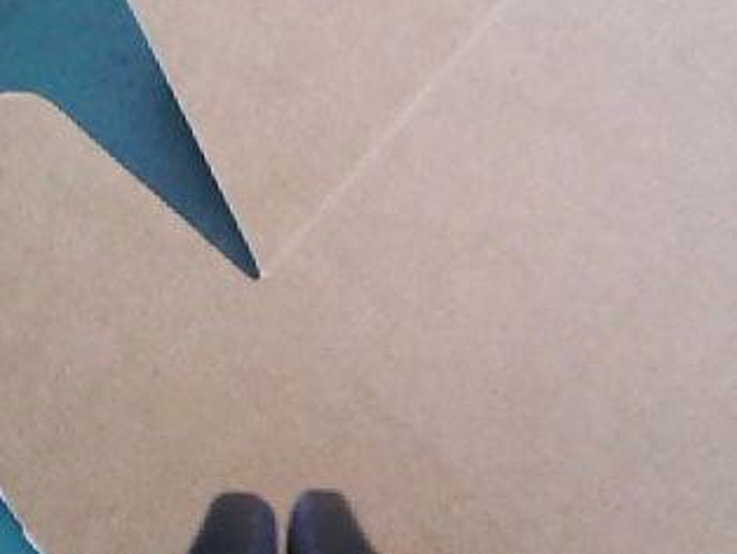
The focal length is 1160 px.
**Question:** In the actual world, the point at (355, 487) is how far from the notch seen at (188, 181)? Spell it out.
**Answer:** Eleven centimetres

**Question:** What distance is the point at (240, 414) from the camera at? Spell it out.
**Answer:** Thirty-one centimetres

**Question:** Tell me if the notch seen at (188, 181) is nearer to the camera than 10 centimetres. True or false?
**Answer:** False

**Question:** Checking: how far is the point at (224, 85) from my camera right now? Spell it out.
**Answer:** Thirty-two centimetres

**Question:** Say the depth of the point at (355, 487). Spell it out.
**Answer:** Thirty centimetres

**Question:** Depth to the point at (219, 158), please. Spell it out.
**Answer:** Thirty-two centimetres

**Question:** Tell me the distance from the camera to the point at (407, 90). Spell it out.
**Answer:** Thirty centimetres

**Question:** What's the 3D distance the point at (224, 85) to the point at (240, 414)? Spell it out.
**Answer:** Nine centimetres

